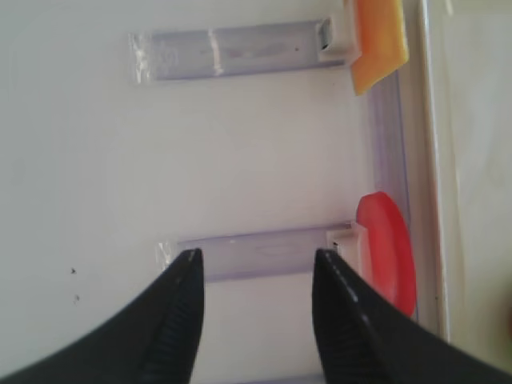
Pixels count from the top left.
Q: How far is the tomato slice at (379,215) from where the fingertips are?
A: That's about 132mm.
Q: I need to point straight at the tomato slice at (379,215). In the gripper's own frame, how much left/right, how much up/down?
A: Go 72mm right and 37mm down.
